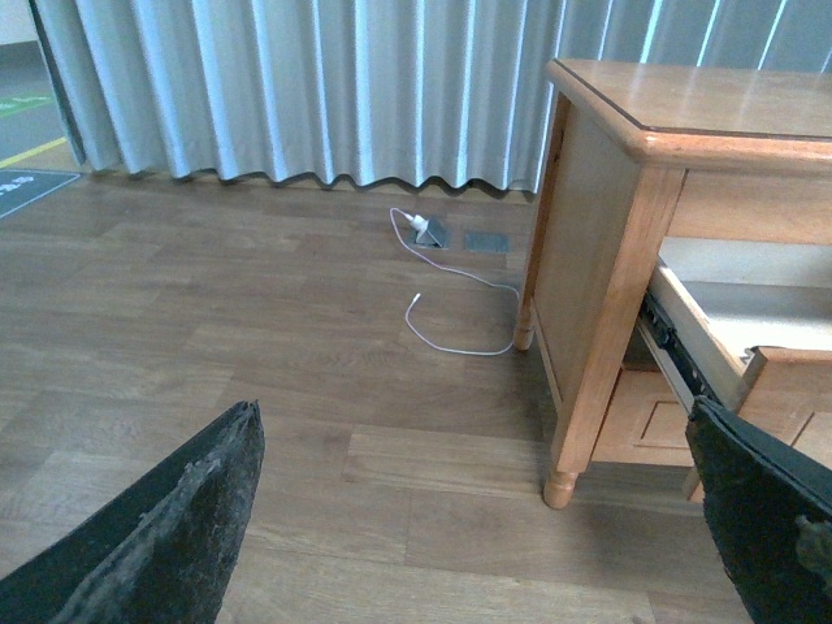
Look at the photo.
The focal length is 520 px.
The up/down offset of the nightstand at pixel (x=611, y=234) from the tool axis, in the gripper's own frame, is 10 cm down.
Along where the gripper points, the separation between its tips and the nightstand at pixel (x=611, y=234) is 38 cm.
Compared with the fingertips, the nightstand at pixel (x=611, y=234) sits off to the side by 18 cm right.
